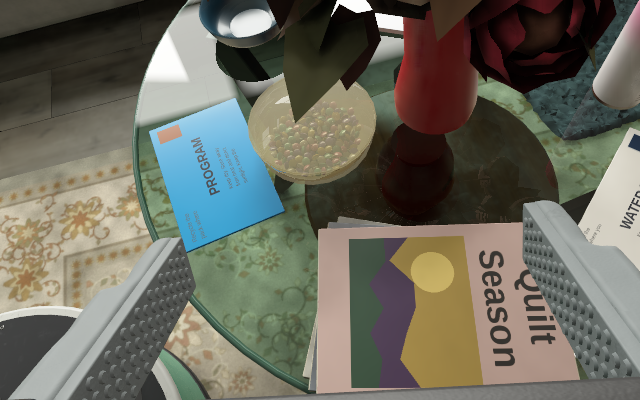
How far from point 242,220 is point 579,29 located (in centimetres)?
43.7

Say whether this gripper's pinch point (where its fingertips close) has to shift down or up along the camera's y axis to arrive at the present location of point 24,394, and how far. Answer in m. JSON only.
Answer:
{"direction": "down", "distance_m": 0.025}

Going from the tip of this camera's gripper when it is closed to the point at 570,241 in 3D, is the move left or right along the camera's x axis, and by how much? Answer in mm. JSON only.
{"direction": "right", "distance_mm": 54}

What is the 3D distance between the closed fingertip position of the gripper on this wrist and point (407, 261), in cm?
40.6

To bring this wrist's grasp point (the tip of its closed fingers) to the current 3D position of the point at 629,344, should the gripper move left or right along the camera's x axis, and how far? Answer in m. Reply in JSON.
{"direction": "right", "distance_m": 0.048}

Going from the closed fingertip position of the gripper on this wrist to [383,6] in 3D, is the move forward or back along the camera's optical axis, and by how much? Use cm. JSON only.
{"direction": "forward", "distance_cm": 13.4}

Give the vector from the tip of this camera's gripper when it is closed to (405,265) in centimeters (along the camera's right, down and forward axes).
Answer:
(8.5, 5.7, 39.1)

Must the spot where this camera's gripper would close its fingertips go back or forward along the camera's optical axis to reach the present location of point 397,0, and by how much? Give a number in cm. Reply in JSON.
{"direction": "forward", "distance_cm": 13.3}

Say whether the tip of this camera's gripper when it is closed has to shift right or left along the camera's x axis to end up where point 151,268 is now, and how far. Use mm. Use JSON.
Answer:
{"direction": "left", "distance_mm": 59}

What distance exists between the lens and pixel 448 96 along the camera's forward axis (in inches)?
23.71

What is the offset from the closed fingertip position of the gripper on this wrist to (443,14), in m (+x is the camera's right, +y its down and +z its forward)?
(0.057, -0.114, 0.106)

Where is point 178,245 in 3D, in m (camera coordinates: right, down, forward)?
(-0.046, 0.015, 0.163)

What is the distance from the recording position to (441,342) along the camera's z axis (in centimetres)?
51.3

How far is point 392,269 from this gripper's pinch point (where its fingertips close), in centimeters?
40.1

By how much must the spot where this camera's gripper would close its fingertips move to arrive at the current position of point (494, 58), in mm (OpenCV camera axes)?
(90, -96, 123)

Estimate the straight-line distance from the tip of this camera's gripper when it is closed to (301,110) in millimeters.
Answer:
161

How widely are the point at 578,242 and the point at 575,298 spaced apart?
18 millimetres

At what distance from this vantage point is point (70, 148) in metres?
1.360

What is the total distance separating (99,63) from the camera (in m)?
1.498

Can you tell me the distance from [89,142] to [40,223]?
0.251 metres
